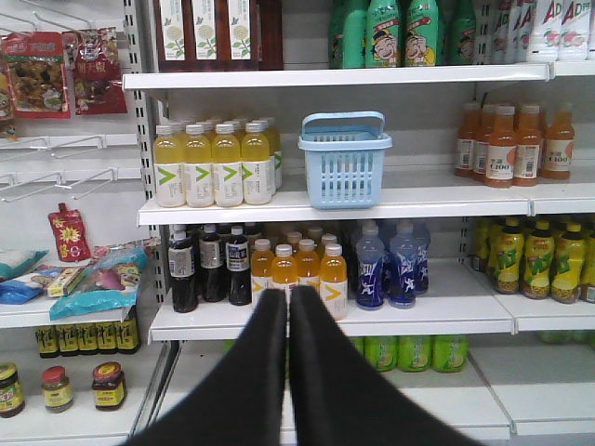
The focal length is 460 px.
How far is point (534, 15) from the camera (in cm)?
102.5
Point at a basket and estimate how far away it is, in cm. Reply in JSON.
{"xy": [343, 161], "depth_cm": 96.0}
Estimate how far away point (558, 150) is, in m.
1.185
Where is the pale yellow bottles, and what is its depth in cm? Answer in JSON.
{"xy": [218, 163], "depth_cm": 100.5}
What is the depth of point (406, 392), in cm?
123.2
